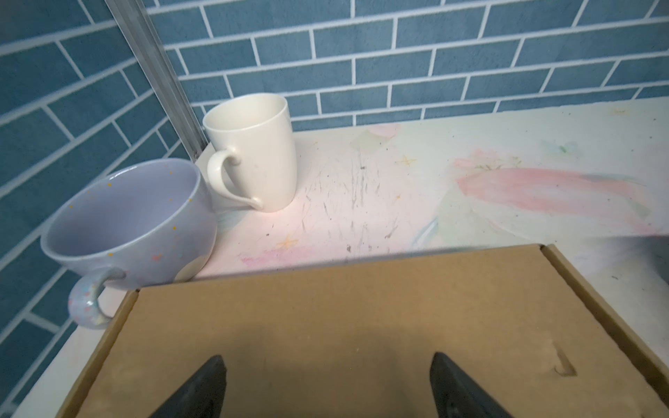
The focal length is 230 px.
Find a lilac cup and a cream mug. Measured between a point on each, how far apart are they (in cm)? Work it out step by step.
Lilac cup: pixel (126, 224), depth ≈ 23.7 cm
Cream mug: pixel (253, 152), depth ≈ 21.6 cm
Difference in the image plane ≈ 14.8 cm
Depth difference = 23.7 - 21.6 = 2.1 cm
Total distance = √(difference in the image plane² + depth difference²) = √(14.8² + 2.1²) = 14.9 cm
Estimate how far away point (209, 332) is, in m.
0.137
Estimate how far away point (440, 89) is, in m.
0.402
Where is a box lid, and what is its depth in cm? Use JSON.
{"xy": [361, 307], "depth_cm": 13.7}
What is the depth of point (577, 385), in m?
0.103
